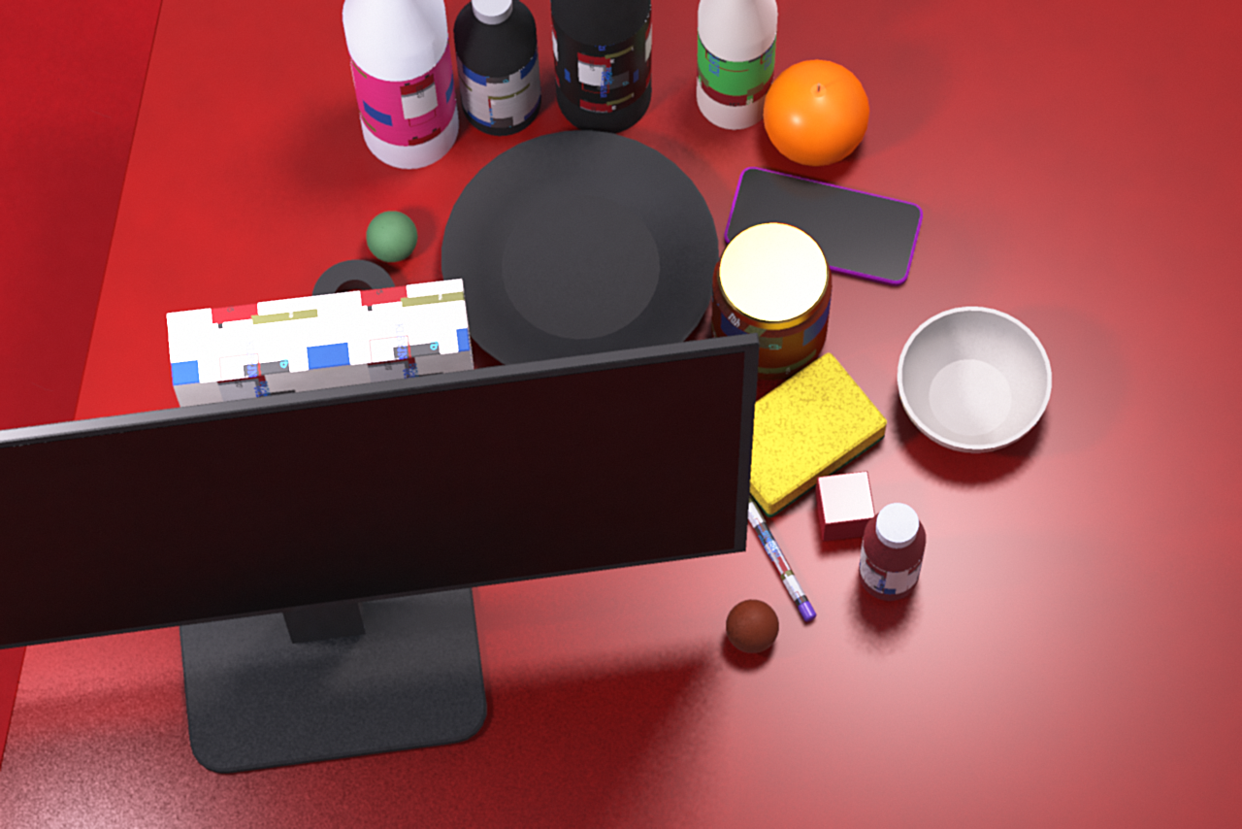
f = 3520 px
If I'm looking through this camera, how far away is the block at (844,505)? Reply in plain English.
Answer: 2.62 m from the camera.
If I'm looking through this camera, how far away is the monitor at (367,531)? Reply in plain English.
Answer: 2.38 m from the camera.
If I'm looking through this camera, how far away is the ball at (391,236)? Reply in plain English.
Answer: 2.70 m from the camera.
